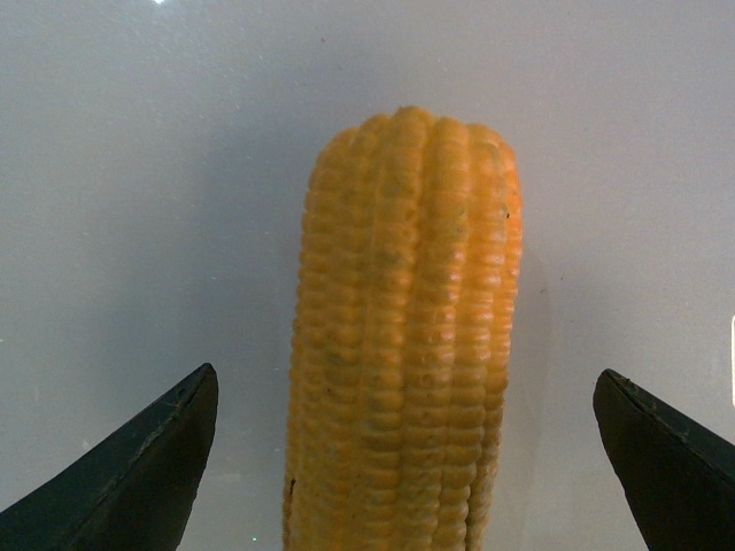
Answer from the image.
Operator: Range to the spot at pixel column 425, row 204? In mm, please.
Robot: 86 mm
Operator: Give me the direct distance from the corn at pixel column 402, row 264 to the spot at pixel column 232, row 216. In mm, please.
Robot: 70 mm
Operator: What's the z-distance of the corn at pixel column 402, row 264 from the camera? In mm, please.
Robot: 86 mm
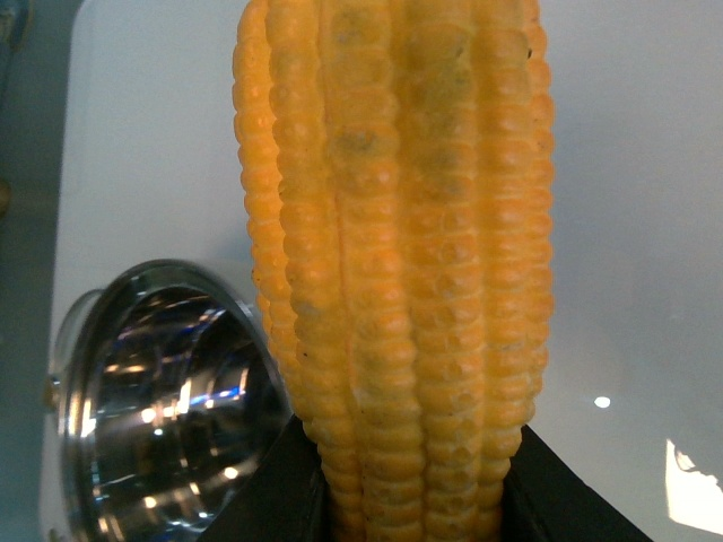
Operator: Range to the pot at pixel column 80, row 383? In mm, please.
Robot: 327 mm
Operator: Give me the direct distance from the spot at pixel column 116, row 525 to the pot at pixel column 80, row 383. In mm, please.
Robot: 104 mm
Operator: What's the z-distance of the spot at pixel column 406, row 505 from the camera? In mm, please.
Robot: 66 mm
